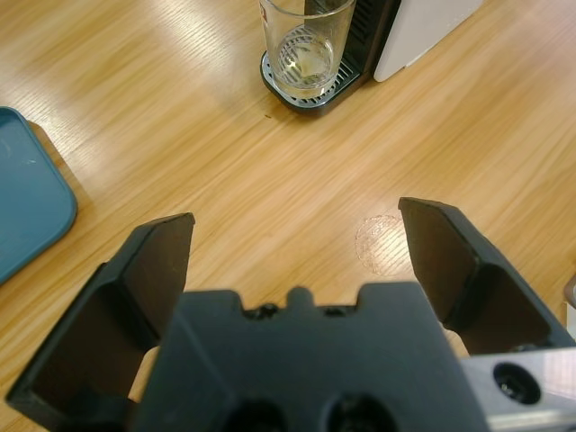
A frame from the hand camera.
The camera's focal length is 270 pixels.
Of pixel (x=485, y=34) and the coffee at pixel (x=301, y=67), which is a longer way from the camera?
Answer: pixel (x=485, y=34)
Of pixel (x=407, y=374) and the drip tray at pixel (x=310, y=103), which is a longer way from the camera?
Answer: the drip tray at pixel (x=310, y=103)
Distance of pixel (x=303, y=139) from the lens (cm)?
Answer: roughly 28 centimeters
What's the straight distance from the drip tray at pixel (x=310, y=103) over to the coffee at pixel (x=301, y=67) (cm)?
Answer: roughly 4 centimeters
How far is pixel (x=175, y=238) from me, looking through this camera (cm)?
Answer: roughly 10 centimeters
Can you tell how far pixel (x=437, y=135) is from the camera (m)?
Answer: roughly 0.28 meters
